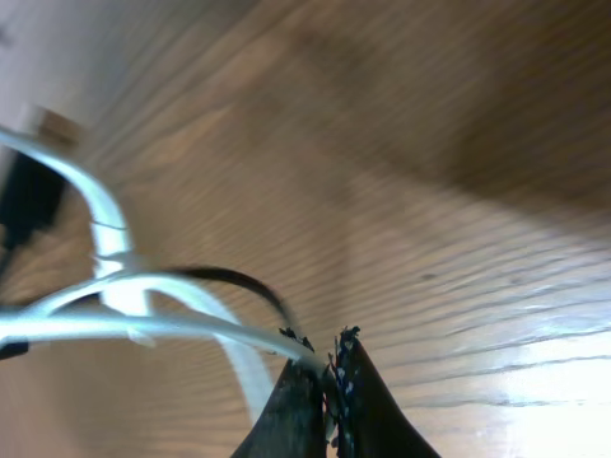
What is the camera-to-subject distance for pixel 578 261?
0.129m

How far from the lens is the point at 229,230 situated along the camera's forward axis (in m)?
0.232

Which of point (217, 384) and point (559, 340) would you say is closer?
point (559, 340)

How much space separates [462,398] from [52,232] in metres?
0.372

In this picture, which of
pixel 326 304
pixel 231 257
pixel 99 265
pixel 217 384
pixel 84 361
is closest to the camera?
pixel 326 304

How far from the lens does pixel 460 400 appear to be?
0.528ft

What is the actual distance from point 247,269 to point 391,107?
0.379 feet

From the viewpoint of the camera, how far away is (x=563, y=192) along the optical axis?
0.424ft

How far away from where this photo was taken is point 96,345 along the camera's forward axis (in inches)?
14.12

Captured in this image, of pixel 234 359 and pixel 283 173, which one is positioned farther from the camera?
pixel 234 359

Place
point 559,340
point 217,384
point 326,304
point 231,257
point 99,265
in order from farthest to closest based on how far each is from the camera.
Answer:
point 99,265
point 217,384
point 231,257
point 326,304
point 559,340

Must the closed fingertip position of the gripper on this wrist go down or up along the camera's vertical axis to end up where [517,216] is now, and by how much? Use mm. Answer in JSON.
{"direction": "up", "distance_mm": 39}

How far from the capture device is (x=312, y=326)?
0.203 m

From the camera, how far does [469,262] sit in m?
0.151

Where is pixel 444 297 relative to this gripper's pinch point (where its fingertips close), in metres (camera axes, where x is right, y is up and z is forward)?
(0.051, 0.008, 0.064)

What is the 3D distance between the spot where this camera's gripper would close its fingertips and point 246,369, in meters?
0.156

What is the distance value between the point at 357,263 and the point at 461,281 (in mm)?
46

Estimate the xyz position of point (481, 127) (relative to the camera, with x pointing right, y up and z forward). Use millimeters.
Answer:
(62, 35, 142)

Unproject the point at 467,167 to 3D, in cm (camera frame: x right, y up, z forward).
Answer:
(5.9, 2.2, 14.7)

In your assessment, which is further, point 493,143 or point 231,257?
point 231,257

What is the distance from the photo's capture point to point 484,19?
0.450ft

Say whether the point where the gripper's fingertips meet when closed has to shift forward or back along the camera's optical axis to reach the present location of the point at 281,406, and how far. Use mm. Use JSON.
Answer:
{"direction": "back", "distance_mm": 24}

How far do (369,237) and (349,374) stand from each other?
107 millimetres

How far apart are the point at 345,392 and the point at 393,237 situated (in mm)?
106

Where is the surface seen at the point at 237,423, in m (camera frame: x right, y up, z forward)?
(-0.041, -0.118, 0.251)

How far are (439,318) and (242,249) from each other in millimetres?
112

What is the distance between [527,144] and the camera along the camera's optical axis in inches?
5.28
